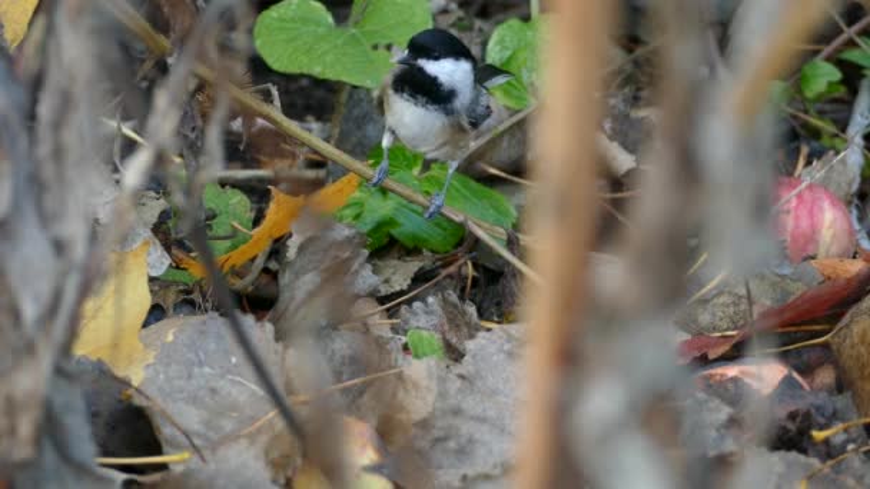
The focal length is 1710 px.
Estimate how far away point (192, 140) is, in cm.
58.2
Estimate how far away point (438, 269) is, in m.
0.66
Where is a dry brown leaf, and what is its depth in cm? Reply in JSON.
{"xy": [279, 222], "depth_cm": 59.7}
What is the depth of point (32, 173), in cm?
40.1
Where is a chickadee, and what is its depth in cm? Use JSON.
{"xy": [437, 103], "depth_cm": 77.3}
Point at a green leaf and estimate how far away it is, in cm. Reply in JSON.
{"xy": [409, 216], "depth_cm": 67.2}
